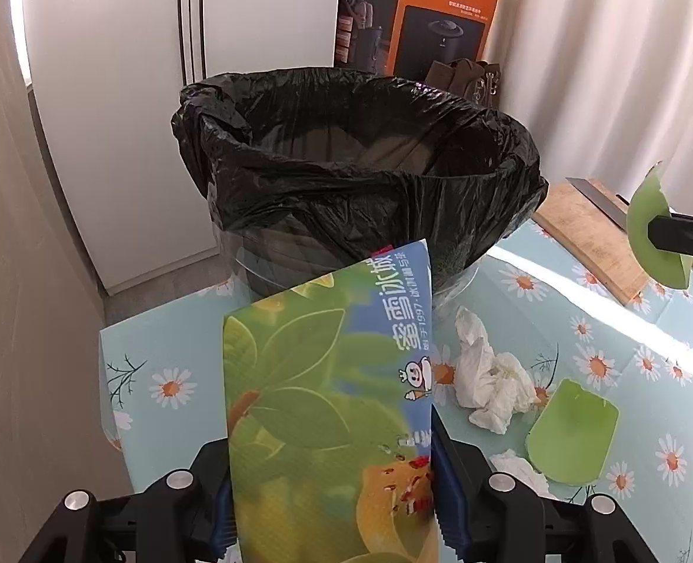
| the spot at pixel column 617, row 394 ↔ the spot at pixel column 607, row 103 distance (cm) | 97.2 |
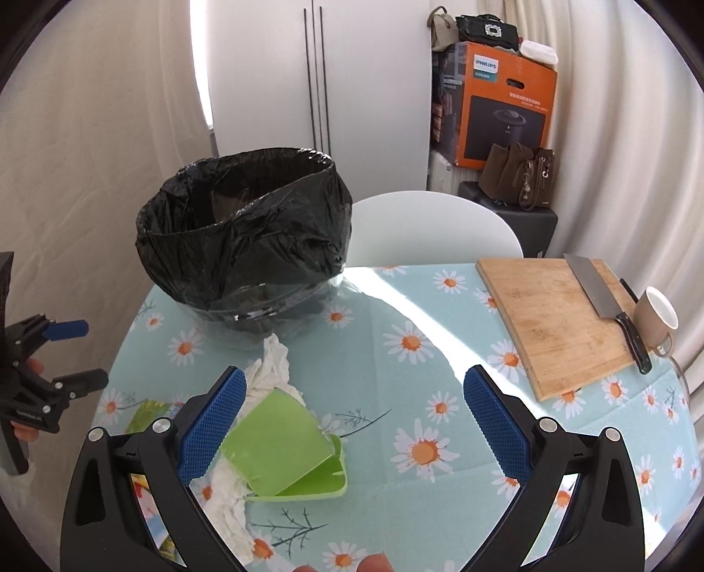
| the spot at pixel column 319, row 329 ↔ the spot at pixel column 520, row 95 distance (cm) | 109.3 |
